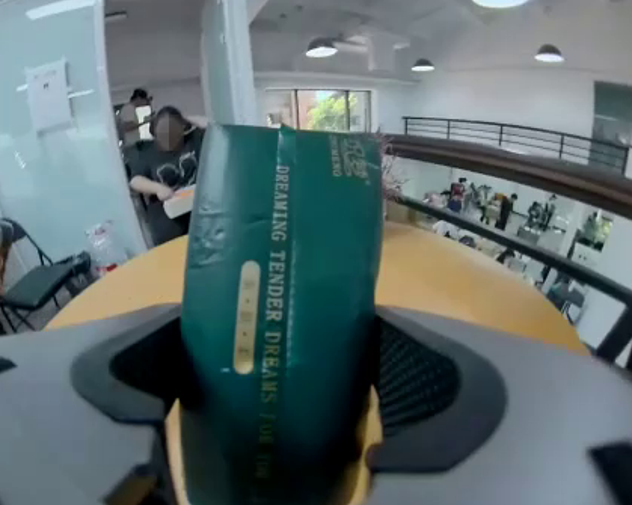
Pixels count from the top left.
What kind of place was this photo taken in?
It is an indoor space with white walls, hanging lamps and a railing overlooking a lower floor.

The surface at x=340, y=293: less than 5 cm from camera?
no

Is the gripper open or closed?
Partly open, around a green package

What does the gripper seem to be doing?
Grasping a green package

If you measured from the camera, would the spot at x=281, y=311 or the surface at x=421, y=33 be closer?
the spot at x=281, y=311

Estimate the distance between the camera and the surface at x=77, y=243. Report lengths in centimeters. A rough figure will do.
108 cm

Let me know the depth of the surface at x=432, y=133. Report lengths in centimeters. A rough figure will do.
481 cm

